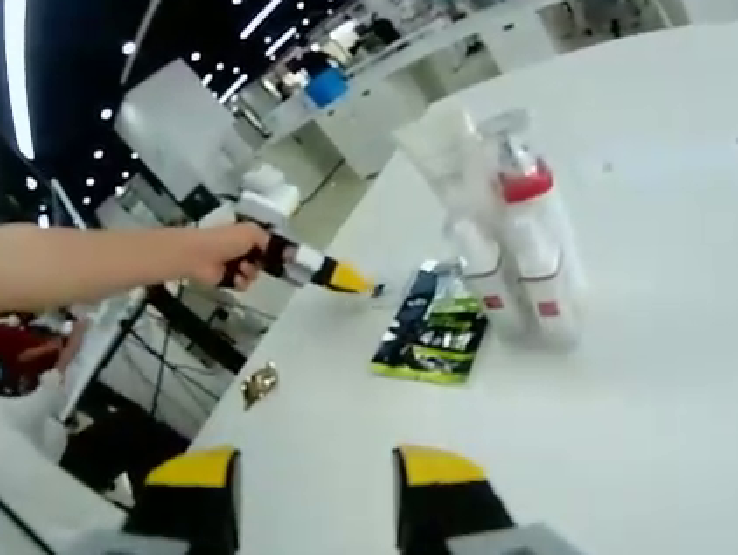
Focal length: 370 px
How far into the scene is the spot at pixel (58, 130), counting from the camera? Use m. Number only.
2.81
which one is more distant the spot at pixel (299, 405) or the spot at pixel (432, 81)
spot at pixel (432, 81)
how much deeper in the frame is the spot at pixel (383, 154) than the spot at pixel (438, 365)
Use m. Number only.
2.51
